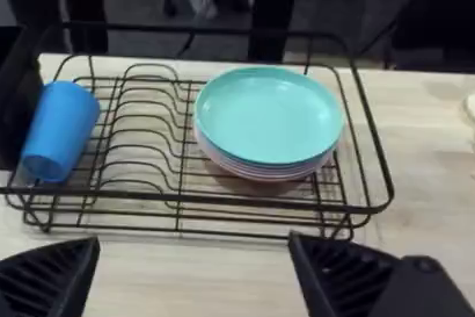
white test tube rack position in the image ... white test tube rack not visible
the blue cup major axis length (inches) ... 4.7
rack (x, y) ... (183, 197)
